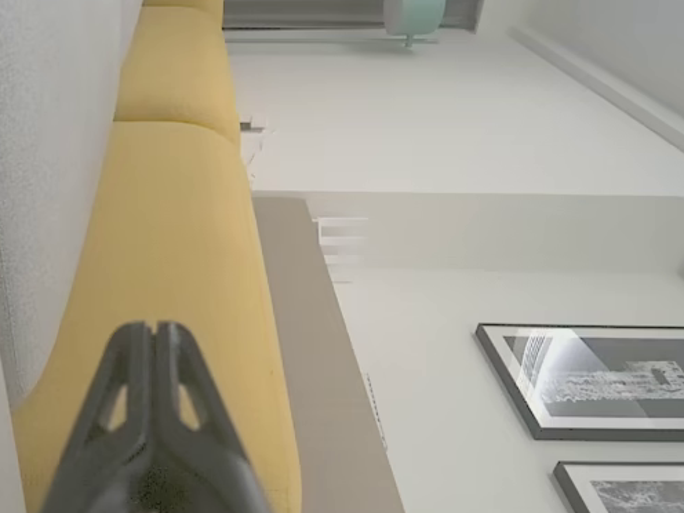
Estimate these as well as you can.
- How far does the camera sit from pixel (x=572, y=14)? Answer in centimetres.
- 370.0 centimetres
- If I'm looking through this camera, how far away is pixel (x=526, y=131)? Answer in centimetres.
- 278.2 centimetres
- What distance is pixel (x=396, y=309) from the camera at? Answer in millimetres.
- 2157 millimetres
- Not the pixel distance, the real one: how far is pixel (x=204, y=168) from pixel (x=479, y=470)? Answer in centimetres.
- 92.5 centimetres
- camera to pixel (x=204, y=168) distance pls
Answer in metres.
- 1.458 metres
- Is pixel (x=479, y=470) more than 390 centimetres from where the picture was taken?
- No
